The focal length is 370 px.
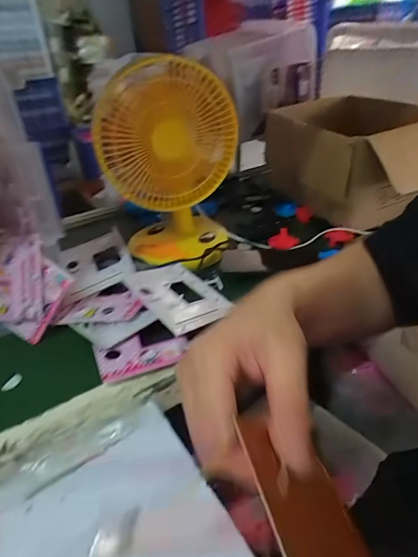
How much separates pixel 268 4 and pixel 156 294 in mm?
2565

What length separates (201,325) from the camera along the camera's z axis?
490mm

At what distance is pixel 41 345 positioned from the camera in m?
0.526

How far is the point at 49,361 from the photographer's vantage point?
531 millimetres

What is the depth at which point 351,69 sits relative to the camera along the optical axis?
4.033ft

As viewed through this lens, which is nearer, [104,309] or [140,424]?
[140,424]

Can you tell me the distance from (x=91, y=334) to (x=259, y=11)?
2.463 m

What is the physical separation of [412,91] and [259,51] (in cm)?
61.8

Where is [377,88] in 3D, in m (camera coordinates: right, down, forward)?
(0.622, -0.703, 1.350)

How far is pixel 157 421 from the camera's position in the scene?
0.398 meters

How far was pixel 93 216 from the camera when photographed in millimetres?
886

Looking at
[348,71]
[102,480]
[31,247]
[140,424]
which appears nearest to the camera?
[102,480]

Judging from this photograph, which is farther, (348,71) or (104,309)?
(348,71)

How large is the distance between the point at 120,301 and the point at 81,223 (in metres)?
0.420

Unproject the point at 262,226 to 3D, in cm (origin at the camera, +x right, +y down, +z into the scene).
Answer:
(11.0, -10.8, 75.6)

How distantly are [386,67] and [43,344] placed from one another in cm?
143.8

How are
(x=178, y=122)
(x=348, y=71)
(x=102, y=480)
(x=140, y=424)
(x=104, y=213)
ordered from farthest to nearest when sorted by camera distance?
(x=348, y=71) > (x=104, y=213) > (x=178, y=122) > (x=140, y=424) > (x=102, y=480)

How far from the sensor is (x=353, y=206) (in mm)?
679

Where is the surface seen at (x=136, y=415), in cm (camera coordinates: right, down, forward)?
(-8.0, 15.1, 40.1)

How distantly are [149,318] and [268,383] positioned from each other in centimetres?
31.6

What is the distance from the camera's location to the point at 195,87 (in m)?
0.518

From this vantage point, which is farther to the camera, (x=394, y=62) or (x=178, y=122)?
(x=394, y=62)

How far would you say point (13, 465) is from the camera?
0.357 meters
